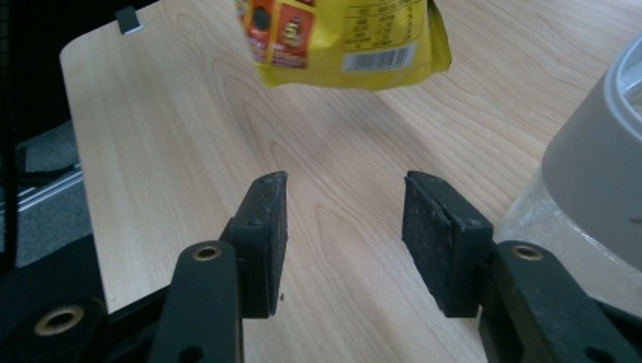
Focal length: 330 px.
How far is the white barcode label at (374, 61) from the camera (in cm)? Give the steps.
Actual size ≈ 3.3 cm
Edges: (343, 67), (413, 54)
Size in the image = √((413 − 343)² + (67 − 54)²) = 71 px
Depth = focal length × actual size ÷ size in the image = 330 × 3.3 ÷ 71 = 15.3 cm
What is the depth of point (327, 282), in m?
0.167
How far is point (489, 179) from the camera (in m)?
0.184
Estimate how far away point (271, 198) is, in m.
0.086
